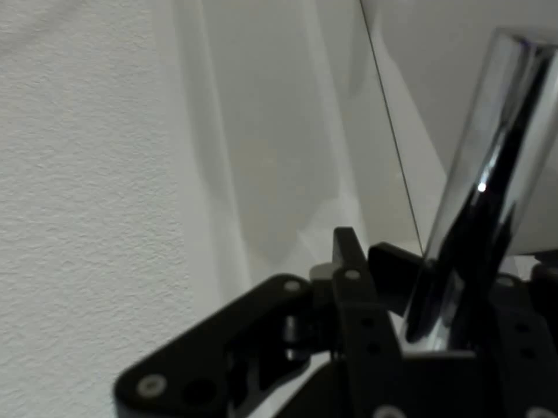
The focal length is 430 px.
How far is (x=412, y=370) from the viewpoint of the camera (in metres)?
0.089

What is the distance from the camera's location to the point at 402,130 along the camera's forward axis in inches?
8.95

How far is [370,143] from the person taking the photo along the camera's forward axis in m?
0.226

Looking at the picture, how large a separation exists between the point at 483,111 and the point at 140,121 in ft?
0.935

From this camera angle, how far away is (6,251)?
28.8 centimetres

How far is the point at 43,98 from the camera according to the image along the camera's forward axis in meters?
0.317

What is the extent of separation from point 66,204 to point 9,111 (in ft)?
0.258

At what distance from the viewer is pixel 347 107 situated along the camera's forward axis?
0.741 ft

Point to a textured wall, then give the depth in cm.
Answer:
(38, 204), 30.1 cm

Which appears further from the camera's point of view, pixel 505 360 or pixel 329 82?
pixel 329 82

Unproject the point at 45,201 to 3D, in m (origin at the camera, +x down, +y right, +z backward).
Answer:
(-0.006, -0.165, -0.303)

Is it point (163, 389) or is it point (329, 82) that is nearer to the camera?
point (163, 389)

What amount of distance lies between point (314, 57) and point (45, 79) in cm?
21.5

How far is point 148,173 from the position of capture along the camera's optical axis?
329mm

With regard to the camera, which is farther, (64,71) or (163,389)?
(64,71)

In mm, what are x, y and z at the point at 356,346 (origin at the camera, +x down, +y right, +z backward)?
(29, 16, -89)

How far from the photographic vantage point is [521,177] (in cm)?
10.2

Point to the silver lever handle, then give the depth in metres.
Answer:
(497, 157), 0.102 metres

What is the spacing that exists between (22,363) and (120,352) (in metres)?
0.059
